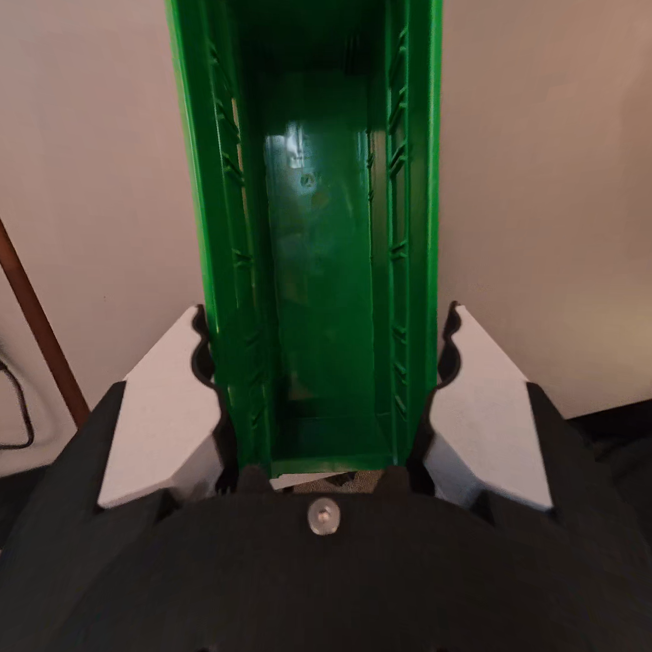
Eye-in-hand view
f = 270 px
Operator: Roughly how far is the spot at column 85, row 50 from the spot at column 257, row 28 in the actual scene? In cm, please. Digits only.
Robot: 16.5
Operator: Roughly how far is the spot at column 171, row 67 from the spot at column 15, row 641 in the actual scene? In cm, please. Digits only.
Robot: 32.0
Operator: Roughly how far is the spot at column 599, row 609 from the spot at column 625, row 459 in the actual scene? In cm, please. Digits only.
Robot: 36.5
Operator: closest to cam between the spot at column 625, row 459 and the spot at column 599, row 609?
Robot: spot at column 599, row 609
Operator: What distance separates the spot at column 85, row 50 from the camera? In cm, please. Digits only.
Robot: 21.7
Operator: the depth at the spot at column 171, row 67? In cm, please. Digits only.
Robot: 21.9
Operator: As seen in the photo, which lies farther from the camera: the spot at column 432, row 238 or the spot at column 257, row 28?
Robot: spot at column 257, row 28
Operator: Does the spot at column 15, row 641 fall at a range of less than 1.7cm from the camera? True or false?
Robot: false
